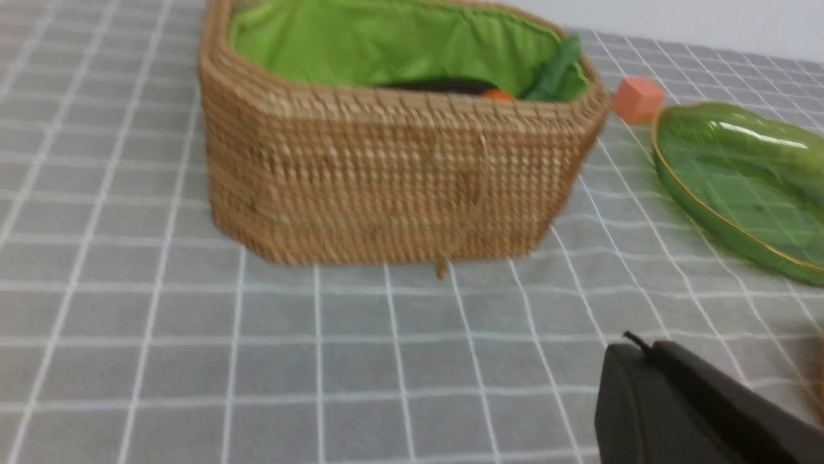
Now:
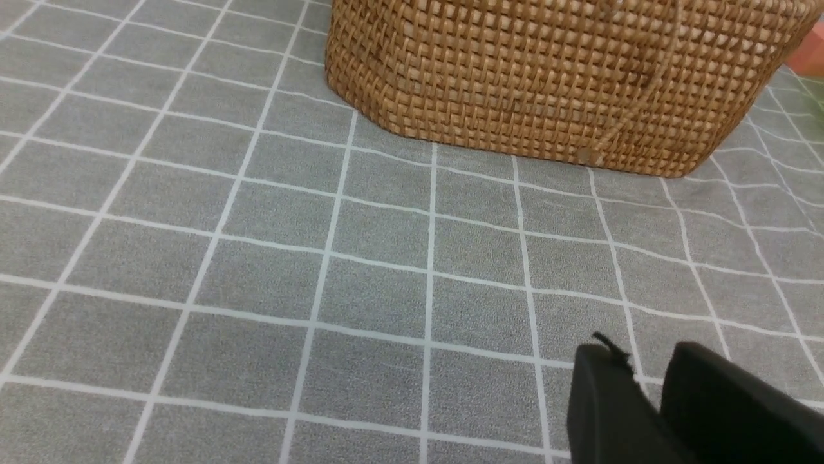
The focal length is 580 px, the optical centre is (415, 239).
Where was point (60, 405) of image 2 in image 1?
out of view
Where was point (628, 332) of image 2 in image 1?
[486, 417]
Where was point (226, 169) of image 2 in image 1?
[133, 336]
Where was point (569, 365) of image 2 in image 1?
[440, 458]
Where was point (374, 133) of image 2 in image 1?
[262, 268]
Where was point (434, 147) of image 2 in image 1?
[316, 268]
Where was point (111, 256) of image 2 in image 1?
[44, 445]
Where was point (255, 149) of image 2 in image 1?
[157, 310]
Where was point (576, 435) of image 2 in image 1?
on the gripper
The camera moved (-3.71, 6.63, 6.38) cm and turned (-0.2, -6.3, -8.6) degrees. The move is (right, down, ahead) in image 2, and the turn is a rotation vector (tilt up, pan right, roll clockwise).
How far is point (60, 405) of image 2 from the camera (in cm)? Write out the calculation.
Same point in image 1: out of view, so can't triangulate
Depth by eye ≈ 19.3 cm
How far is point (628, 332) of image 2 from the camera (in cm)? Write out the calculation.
Same point in image 1: (486, 417)
Lens distortion: small
Without the rotation = (486, 417) rotated by (0.2, 6.3, 8.6) degrees = (524, 431)
Parallax in x = 524 − 628 = -104 px
Pixels from centre = 524 − 415 = 109 px
Depth = (focal length × move right − pixels from centre × move ahead) ÷ parallax = (580 × (-3.71) − 109 × 6.38) ÷ (-104) = (-2151.8 − 695.42) ÷ (-104) = -2847.22 ÷ (-104) = 27.4 cm
